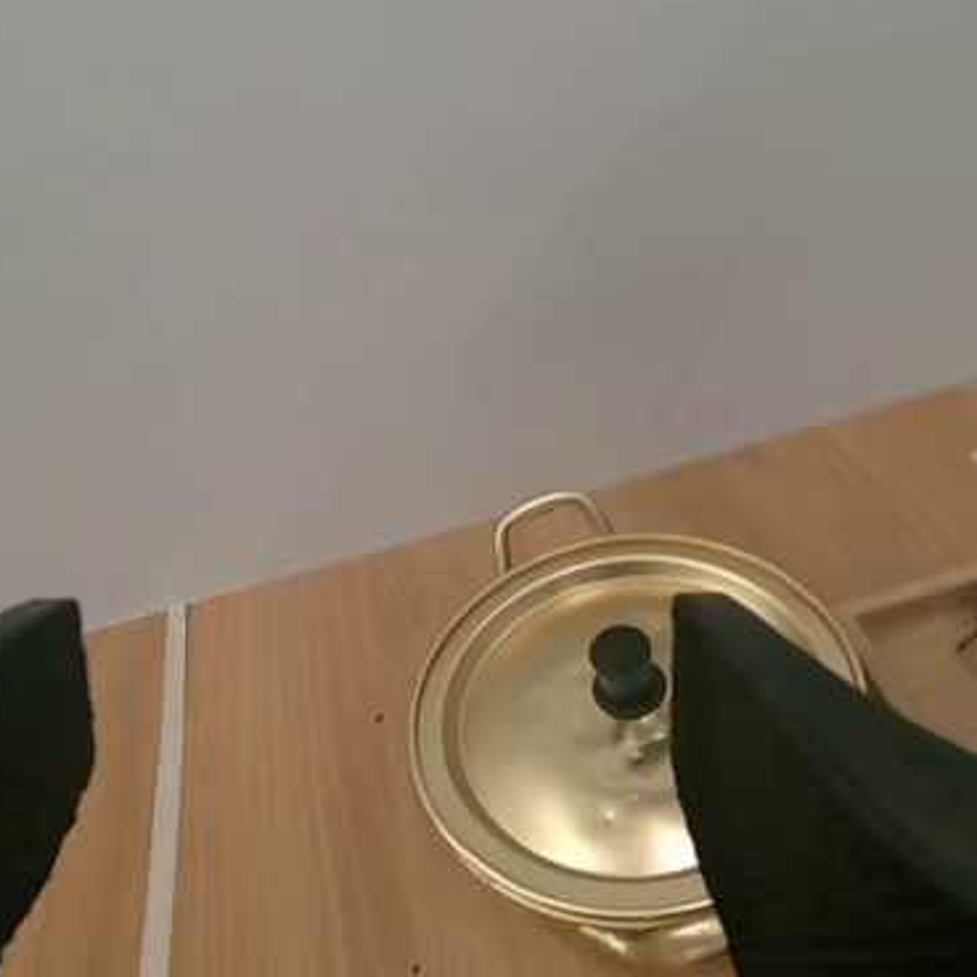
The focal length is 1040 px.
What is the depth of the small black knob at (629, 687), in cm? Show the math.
Actual size ≈ 3.5 cm
Edge pixels: (624, 625), (633, 722)
Size in pixels = √((633 − 624)² + (722 − 625)²) = 97 px
Distance = focal length × actual size ÷ size in pixels = 1040 × 3.5 ÷ 97 = 37.5 cm
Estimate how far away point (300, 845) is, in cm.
44.5
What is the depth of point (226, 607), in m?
0.575
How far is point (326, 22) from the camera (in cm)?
42.2
